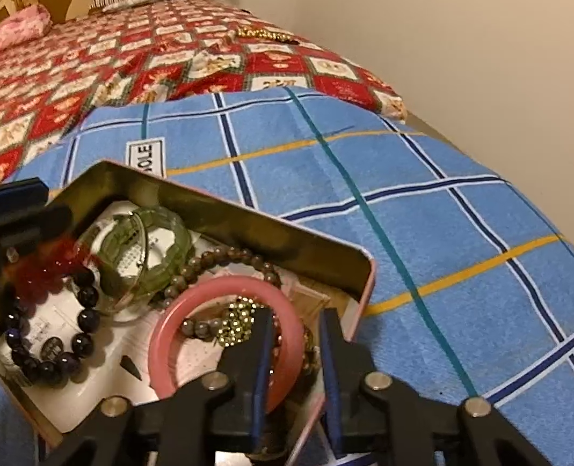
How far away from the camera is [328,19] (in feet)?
5.606

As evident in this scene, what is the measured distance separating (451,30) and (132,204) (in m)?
1.338

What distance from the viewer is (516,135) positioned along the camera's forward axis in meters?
0.931

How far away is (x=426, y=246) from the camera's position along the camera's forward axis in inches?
8.07

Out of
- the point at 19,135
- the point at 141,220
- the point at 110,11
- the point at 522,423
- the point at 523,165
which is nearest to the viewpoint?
the point at 522,423

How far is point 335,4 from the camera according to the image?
1.586m

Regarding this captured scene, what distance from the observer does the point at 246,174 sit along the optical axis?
255 millimetres

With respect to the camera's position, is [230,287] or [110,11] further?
[110,11]

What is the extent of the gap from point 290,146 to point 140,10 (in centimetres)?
146.7

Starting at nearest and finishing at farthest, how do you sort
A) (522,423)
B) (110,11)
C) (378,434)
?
(378,434), (522,423), (110,11)

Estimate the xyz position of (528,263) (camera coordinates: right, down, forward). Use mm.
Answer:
(172, 21, 188)

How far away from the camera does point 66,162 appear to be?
259mm

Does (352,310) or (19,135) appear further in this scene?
(19,135)

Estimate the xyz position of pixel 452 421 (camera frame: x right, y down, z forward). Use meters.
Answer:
(0.040, 0.046, 0.063)

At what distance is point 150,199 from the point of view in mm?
213

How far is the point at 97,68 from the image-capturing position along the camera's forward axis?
0.507 meters

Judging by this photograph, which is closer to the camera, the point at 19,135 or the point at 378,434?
the point at 378,434

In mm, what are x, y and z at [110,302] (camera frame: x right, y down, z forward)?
(-100, 39, 165)

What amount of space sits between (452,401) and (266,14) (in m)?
2.546

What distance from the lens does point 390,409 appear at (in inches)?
2.56

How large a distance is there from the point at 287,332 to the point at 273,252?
0.190ft

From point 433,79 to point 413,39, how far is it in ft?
0.690

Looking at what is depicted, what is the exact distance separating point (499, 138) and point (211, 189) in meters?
1.188
